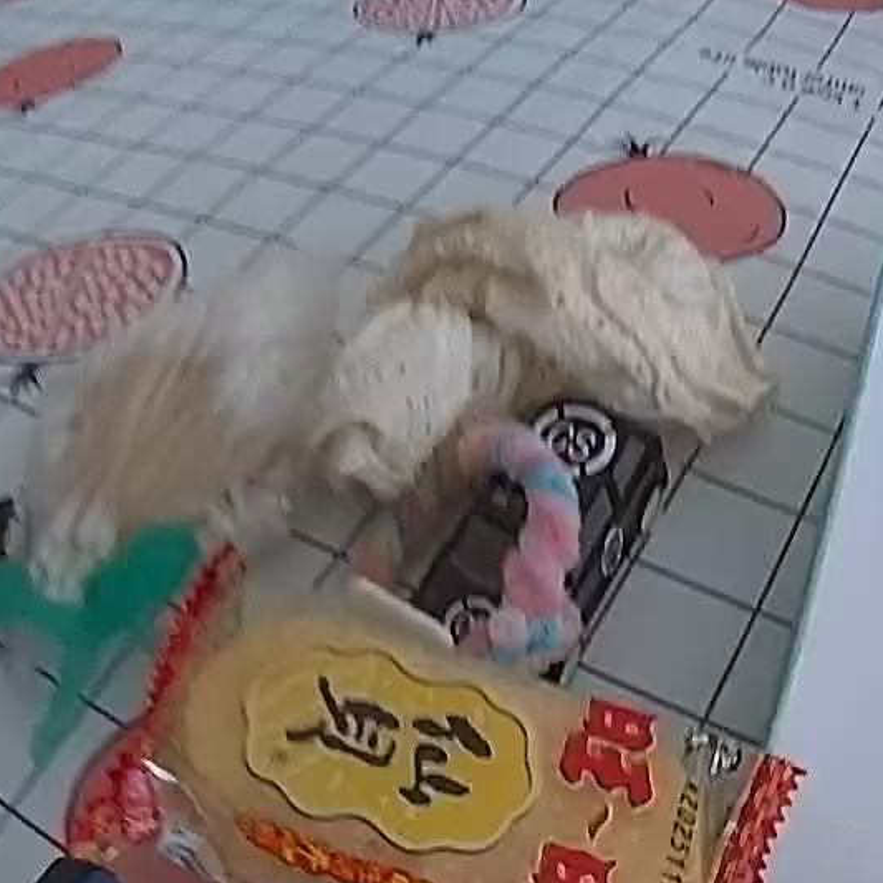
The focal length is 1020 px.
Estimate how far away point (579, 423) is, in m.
0.207
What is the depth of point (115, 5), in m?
0.407
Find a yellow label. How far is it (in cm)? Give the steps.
Position in the image: (381, 744)
Endpoints: (244, 699), (533, 797)
Apparent span = √((533 − 244)² + (797 − 699)²) = 305 px
Actual span ≈ 4.3 cm
Distance from the camera = focal length × actual span ÷ apparent span = 1020 × 4.3 ÷ 305 = 14.4 cm
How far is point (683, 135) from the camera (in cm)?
32.1
